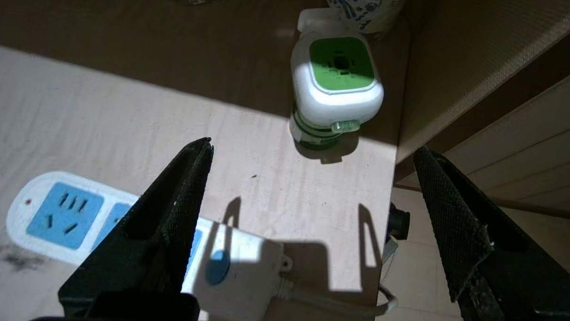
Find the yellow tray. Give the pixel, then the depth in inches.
Not visible.
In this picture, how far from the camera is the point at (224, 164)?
9.3 inches.
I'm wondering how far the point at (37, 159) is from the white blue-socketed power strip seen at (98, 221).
3.0 inches.
